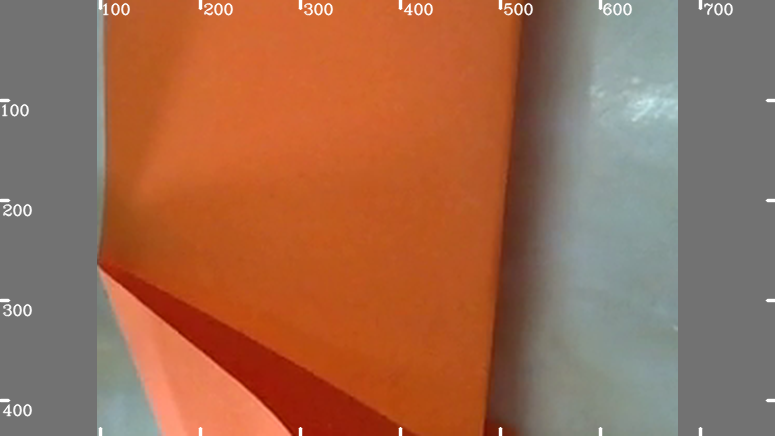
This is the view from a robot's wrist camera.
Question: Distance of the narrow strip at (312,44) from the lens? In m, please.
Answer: 0.117 m.

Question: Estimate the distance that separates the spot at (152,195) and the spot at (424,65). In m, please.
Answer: 0.067 m.

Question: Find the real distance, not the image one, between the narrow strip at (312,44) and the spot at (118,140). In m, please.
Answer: 0.057 m.

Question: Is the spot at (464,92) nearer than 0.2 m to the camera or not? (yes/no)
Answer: Yes.

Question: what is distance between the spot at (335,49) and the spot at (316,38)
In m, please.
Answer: 0.004 m.

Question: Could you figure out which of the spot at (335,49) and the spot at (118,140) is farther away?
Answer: The spot at (118,140).

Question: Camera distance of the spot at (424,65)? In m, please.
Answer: 0.104 m.

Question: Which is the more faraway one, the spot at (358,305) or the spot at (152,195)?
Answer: The spot at (152,195).

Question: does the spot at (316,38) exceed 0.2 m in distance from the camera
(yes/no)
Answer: No.

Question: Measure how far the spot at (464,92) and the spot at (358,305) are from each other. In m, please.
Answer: 0.034 m.

